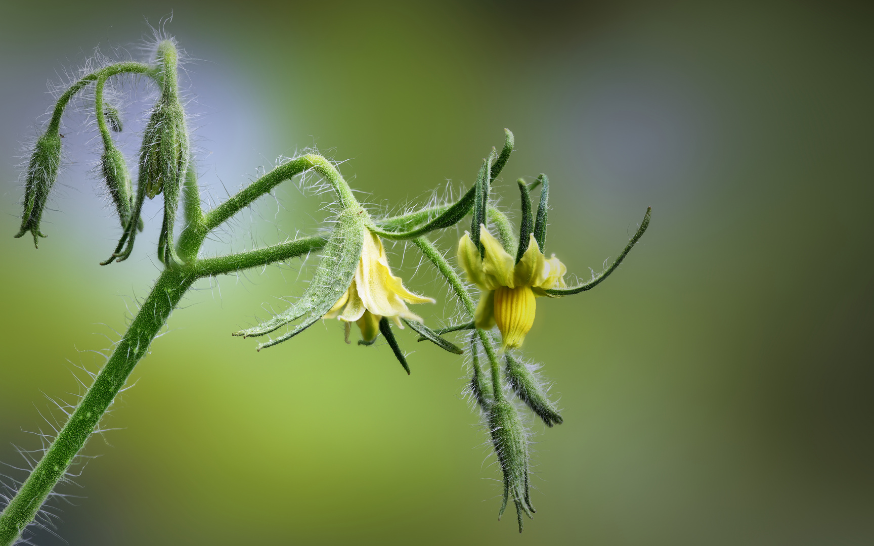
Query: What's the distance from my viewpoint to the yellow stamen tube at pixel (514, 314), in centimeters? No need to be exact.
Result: 10 centimeters
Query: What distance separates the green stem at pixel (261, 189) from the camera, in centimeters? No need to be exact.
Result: 11 centimeters
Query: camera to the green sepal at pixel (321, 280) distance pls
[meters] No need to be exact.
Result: 0.09 meters
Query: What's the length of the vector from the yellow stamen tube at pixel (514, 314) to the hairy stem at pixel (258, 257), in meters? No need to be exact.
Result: 0.04 meters
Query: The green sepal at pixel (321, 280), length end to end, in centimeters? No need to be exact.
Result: 2 centimeters
